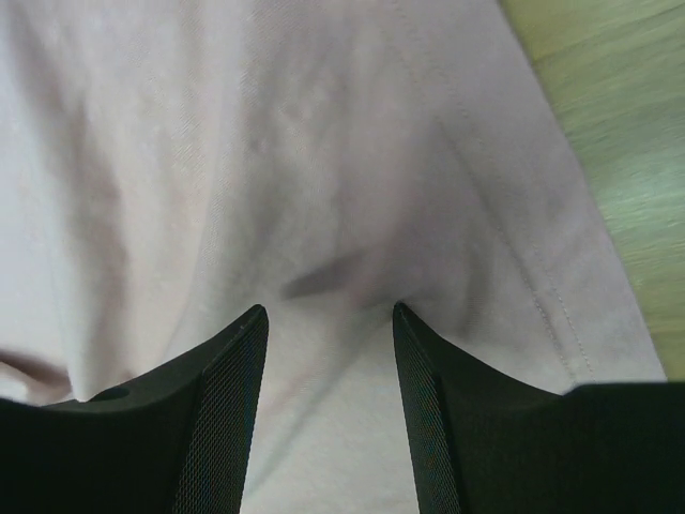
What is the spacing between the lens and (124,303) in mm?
197

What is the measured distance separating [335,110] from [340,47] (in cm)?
1.7

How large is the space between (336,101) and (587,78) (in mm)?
67

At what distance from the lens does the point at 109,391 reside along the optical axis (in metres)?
0.080

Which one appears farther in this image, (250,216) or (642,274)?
(250,216)

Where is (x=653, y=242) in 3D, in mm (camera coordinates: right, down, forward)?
(85, -5, 115)

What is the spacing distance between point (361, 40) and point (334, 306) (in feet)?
0.296

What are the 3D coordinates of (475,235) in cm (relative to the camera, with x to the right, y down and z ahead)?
(4.0, -0.7, 13.0)

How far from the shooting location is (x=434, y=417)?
0.085 meters

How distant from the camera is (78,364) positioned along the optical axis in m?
0.232

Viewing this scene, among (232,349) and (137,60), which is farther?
(137,60)

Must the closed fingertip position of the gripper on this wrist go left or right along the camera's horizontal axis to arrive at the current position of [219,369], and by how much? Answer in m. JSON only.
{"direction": "left", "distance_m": 0.022}

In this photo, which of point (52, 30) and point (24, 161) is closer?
point (52, 30)

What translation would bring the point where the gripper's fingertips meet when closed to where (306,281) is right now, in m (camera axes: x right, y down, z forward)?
(-0.009, -0.011, 0.009)

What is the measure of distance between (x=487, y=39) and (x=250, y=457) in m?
0.217

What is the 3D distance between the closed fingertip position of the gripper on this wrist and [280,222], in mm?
37

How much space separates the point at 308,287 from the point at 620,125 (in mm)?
109

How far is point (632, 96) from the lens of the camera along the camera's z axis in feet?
0.336

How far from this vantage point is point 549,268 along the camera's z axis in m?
0.127

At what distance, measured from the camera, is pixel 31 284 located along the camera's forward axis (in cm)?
21.3

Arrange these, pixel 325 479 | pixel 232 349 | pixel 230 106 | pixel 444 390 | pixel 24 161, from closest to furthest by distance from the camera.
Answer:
pixel 444 390
pixel 232 349
pixel 230 106
pixel 24 161
pixel 325 479

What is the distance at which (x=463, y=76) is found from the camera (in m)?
0.112

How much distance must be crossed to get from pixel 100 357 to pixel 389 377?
158 mm

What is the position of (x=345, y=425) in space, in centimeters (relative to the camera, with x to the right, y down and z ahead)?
(0.0, 7.4, 18.8)

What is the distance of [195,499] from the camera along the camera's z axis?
3.14 inches

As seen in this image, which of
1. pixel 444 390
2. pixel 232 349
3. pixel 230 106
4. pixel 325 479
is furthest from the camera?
pixel 325 479

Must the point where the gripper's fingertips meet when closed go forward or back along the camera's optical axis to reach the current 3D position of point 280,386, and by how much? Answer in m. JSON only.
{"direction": "forward", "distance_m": 0.039}
